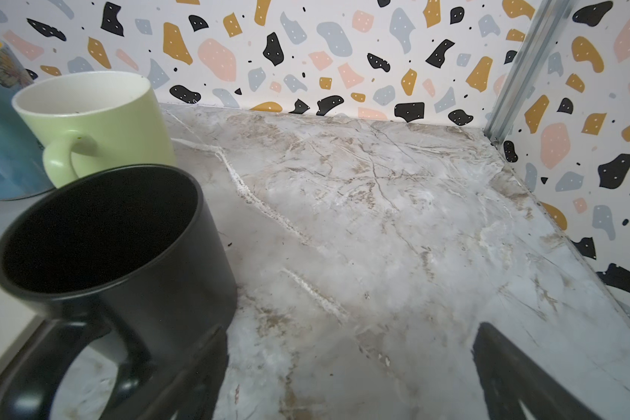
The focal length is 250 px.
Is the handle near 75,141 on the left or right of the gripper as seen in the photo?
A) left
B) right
A
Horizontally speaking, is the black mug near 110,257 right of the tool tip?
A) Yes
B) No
B
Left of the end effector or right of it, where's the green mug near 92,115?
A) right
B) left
B
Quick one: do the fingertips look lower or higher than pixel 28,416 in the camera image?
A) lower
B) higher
B
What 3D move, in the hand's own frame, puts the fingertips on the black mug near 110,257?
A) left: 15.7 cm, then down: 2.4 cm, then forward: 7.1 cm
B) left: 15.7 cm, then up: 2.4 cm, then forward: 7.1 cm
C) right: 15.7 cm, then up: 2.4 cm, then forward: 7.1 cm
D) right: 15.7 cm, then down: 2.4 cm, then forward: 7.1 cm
A
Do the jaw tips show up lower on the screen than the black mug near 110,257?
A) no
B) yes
B
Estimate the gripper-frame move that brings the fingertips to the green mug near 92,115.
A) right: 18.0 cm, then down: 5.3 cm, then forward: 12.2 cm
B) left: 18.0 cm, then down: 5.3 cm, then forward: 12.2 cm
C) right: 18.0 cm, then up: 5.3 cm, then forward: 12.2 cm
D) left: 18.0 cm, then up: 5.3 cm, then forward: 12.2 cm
D
